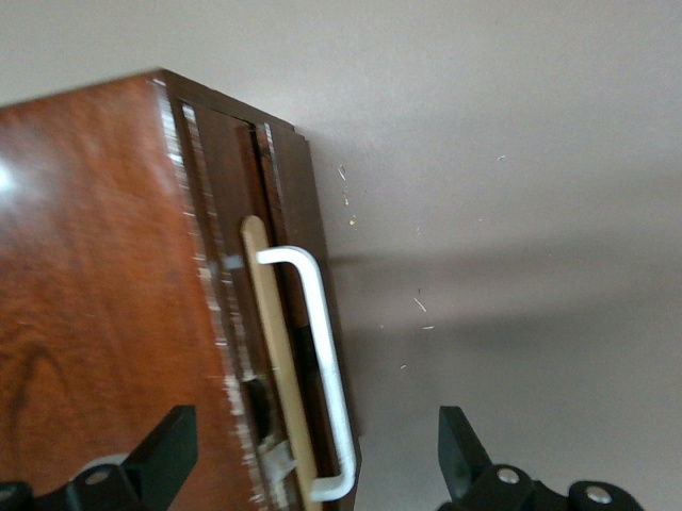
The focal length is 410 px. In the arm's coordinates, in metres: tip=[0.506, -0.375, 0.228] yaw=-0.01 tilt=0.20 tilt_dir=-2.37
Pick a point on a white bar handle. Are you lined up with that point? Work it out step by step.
White bar handle: at (327, 489)
Where the gripper would land: (369, 269)
Offset right in the image: about -0.012 m
Offset up in the image: about -0.100 m
Image right, in the arm's axes = (cos(yaw), sin(yaw)) = (cos(-0.01), sin(-0.01)) = (1.000, -0.010)
Image up, in the arm's axes = (-sin(yaw), cos(yaw)) = (0.010, 1.000)
Move = offset right * image right + offset up * image up = -0.012 * (1.000, -0.010) + (-0.100) * (0.010, 1.000) = (-0.013, -0.100) m
Target = tip + move = (0.506, -0.375) + (-0.013, -0.100) = (0.493, -0.475) m
Distance to move = sqrt((-0.013)^2 + (-0.100)^2) = 0.101 m
Lined up (within 0.02 m)? 0.101 >= 0.02, so no
